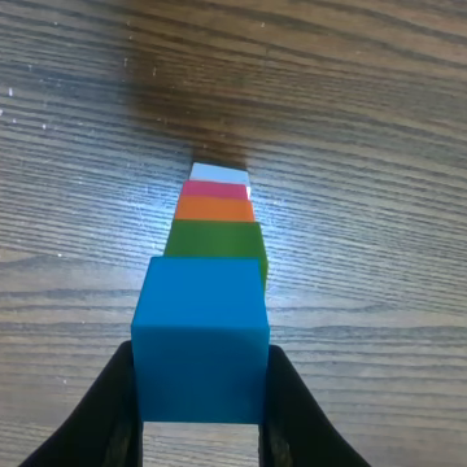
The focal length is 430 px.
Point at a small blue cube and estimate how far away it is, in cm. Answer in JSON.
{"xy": [199, 324], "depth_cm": 7.8}
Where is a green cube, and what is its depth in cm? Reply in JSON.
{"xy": [213, 239], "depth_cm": 11.0}
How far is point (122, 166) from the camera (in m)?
0.200
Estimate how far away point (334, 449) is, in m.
0.060
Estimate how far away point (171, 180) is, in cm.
20.2
